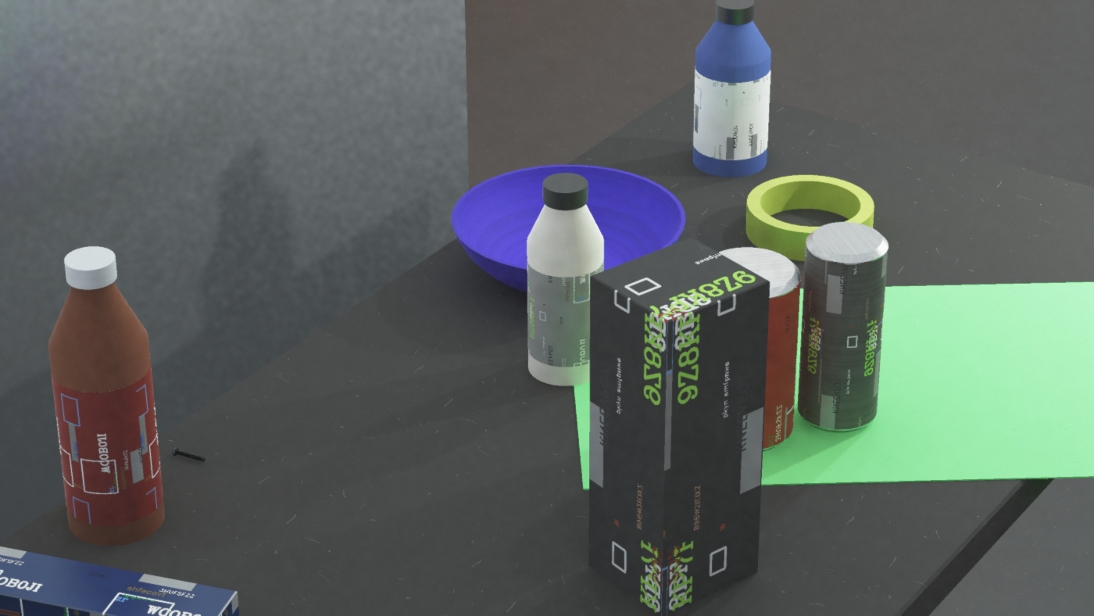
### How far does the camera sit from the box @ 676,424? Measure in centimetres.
148 cm

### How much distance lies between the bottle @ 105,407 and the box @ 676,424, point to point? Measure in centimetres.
35 cm

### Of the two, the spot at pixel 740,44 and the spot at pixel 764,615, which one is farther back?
the spot at pixel 740,44

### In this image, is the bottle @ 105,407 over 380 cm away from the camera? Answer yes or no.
no

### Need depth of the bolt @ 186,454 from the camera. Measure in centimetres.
170 cm

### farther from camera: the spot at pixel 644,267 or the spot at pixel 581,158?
the spot at pixel 581,158

